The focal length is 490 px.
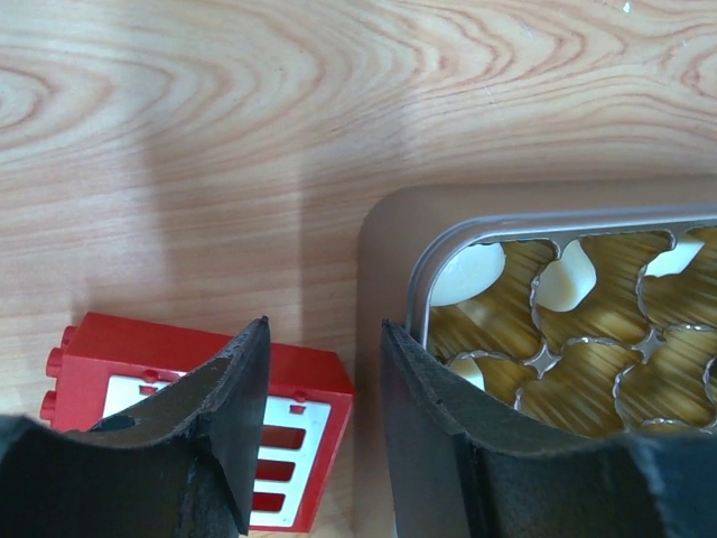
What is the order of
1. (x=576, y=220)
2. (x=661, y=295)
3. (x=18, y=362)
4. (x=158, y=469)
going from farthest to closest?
1. (x=661, y=295)
2. (x=18, y=362)
3. (x=576, y=220)
4. (x=158, y=469)

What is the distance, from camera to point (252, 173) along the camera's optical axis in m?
0.167

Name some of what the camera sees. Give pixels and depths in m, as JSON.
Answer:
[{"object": "red block", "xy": [182, 359], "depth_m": 0.157}]

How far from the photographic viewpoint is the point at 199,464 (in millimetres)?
64

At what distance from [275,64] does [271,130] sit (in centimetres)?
2.1

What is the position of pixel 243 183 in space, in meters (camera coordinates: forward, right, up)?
(0.168, -0.040, 0.030)

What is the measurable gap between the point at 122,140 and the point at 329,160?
0.228 ft

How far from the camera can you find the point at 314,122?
0.550 ft

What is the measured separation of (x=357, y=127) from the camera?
0.172 m

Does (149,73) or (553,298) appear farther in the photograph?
(553,298)

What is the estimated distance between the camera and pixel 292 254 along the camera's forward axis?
0.181 m

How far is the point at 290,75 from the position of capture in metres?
0.160

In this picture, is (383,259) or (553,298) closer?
(383,259)

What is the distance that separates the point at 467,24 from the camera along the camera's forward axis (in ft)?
0.561

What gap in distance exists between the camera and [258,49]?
155 millimetres

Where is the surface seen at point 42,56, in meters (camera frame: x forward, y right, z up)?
(0.139, -0.095, 0.064)

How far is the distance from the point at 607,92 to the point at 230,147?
147 millimetres

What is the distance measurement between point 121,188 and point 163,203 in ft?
0.046
